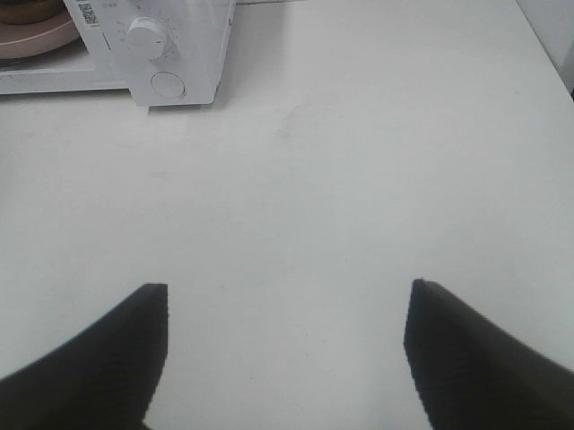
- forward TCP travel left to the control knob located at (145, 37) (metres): 0.352
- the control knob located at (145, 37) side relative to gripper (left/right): left
